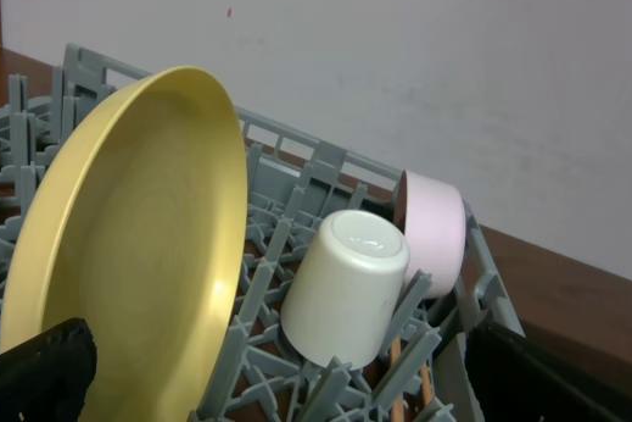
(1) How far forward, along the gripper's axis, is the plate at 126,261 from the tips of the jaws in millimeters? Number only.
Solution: 83
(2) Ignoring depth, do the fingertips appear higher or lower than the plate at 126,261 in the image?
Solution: lower
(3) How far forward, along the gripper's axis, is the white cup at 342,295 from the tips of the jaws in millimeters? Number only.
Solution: 112
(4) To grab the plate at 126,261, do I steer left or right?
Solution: left
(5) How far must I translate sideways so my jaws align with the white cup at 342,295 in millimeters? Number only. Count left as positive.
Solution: -38
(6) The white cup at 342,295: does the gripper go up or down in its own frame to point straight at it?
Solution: down
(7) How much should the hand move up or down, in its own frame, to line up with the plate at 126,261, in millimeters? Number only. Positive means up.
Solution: -34
